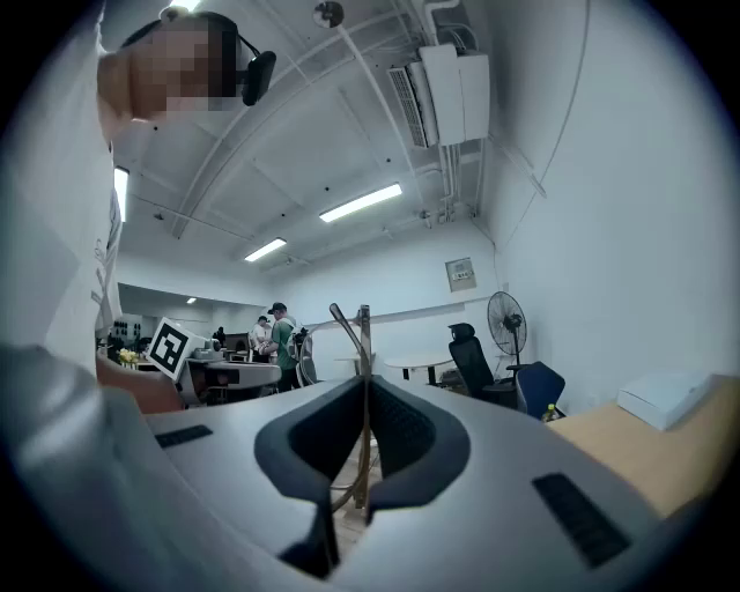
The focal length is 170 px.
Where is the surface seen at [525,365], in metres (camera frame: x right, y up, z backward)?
(1.334, -0.667, -1.126)

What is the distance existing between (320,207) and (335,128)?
1.464 meters

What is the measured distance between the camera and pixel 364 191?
261.5 centimetres

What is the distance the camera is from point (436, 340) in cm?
290.7

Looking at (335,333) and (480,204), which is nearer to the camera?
(480,204)

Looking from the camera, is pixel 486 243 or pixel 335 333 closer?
pixel 486 243

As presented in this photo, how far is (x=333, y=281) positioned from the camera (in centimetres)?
392.9

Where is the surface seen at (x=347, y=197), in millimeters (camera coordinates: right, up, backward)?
(-387, 1556, -2756)

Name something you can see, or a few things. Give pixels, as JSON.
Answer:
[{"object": "glasses", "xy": [363, 330]}]

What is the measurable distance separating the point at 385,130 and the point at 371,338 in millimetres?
3399

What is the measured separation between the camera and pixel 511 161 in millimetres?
1260

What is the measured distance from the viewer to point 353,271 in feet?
12.326

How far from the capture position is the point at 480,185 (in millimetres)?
2178

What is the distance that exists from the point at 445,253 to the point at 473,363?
7.278ft

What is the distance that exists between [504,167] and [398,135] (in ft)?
4.149

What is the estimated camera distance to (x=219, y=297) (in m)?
3.667

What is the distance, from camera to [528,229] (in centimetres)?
143.1
